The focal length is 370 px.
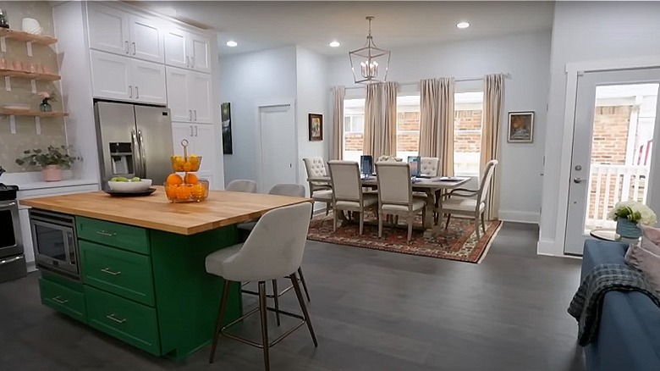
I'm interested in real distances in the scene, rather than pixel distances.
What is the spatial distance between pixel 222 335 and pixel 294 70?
502cm

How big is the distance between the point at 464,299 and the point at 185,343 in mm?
2081

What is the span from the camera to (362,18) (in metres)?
4.80

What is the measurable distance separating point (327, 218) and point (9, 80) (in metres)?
4.33

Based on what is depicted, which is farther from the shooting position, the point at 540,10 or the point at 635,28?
the point at 540,10

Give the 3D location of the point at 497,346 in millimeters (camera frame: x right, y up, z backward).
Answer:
(1031, -989, -2303)

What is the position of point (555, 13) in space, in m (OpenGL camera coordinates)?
(2.37, 1.80, -3.93)

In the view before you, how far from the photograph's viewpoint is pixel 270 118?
22.2 feet

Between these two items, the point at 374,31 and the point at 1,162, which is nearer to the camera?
the point at 1,162

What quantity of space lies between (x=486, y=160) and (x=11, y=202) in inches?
237

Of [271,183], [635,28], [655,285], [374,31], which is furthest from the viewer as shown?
[271,183]

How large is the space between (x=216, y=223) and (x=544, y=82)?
5560 millimetres

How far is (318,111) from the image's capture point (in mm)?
6980

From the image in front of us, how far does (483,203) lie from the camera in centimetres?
482

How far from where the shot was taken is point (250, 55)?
679 centimetres

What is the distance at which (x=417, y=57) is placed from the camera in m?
6.39

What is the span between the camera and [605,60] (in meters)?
3.74

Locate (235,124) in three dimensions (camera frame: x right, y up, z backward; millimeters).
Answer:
(-1792, 1149, -7090)

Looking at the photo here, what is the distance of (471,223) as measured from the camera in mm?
5730

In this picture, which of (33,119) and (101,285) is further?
(33,119)

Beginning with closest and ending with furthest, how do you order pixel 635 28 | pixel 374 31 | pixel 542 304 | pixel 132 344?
pixel 132 344, pixel 542 304, pixel 635 28, pixel 374 31

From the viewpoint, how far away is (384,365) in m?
2.11

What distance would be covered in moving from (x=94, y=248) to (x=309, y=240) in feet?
9.46
